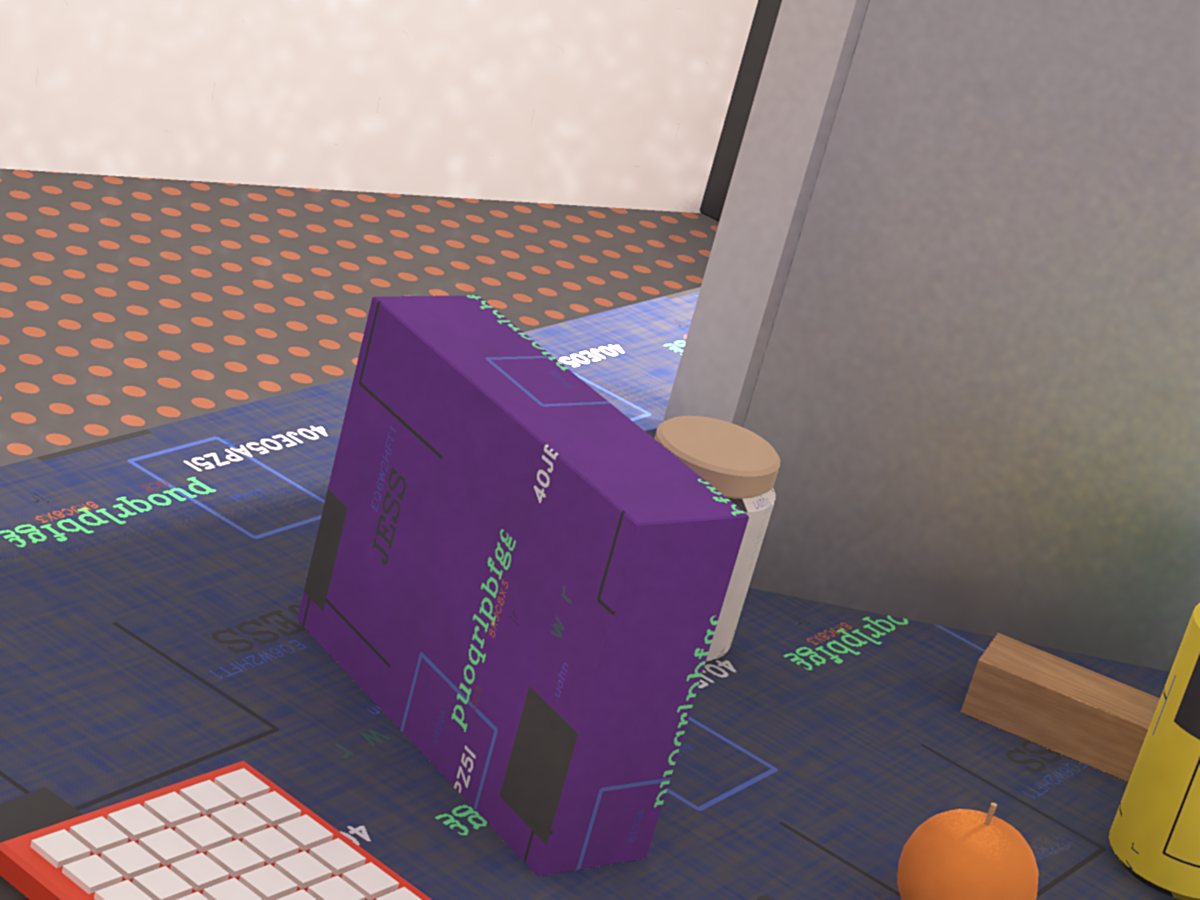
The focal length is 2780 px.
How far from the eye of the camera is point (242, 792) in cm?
112.9

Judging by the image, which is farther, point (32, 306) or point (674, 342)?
point (32, 306)

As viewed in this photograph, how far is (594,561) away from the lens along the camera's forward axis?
1115mm

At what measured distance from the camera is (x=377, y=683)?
4.105 feet

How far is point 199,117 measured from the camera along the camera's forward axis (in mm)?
3832

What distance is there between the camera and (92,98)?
147.45 inches

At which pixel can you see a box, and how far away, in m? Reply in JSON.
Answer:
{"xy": [518, 579], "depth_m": 1.159}

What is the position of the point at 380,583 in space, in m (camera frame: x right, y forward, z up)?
(-0.098, 1.245, -0.060)

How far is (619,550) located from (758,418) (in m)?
0.332

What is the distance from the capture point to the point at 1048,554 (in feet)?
4.800

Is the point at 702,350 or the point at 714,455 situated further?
the point at 702,350

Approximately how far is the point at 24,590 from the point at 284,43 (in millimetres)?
2650

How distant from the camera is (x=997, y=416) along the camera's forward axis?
1428 millimetres

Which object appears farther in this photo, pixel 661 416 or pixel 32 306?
pixel 32 306

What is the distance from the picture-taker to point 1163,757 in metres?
1.259

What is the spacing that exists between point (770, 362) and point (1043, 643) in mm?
225

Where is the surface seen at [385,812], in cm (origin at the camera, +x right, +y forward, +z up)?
(-9.1, 117.4, -15.3)

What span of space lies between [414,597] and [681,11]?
2.981m
